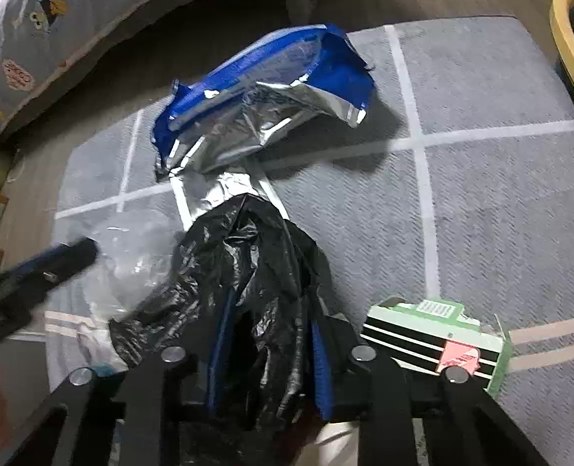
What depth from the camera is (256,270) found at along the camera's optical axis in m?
0.12

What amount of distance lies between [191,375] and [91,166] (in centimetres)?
30.9

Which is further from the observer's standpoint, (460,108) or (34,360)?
(34,360)

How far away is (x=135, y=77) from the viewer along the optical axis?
0.71 metres

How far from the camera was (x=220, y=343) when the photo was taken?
8.3 cm

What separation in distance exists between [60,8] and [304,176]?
29.22 inches

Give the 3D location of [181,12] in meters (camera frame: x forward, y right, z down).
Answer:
(0.729, -0.318, -0.689)

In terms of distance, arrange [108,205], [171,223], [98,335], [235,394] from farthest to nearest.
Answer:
[108,205]
[171,223]
[98,335]
[235,394]

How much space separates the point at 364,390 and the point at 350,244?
0.11 m

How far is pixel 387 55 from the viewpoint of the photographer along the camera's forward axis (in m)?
0.19

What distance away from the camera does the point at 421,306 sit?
0.427 ft

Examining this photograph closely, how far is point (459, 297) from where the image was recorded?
14.0 cm

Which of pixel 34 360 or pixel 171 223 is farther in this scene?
pixel 34 360

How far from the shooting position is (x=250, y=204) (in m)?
0.14

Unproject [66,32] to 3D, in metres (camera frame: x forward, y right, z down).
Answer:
(0.475, -0.531, -0.491)

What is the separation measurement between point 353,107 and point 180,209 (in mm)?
138

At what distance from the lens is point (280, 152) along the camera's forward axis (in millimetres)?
200
